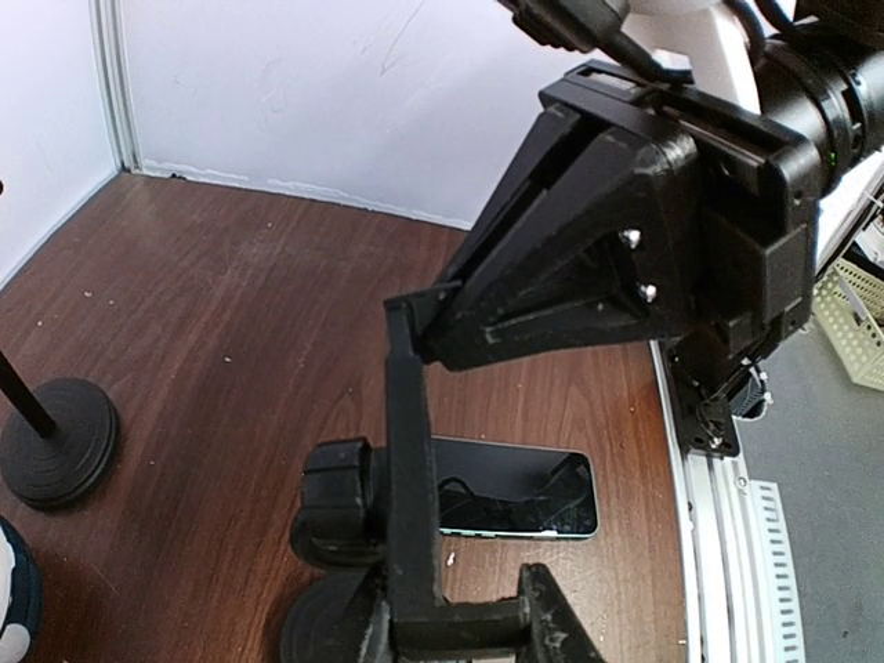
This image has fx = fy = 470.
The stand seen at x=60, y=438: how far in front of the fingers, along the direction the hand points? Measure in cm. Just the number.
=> 13.5
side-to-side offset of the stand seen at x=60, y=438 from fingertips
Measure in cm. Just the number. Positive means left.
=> 29.1
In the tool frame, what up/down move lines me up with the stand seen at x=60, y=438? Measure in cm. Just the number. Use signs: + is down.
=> 7.9
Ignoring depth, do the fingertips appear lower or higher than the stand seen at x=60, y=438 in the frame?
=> lower
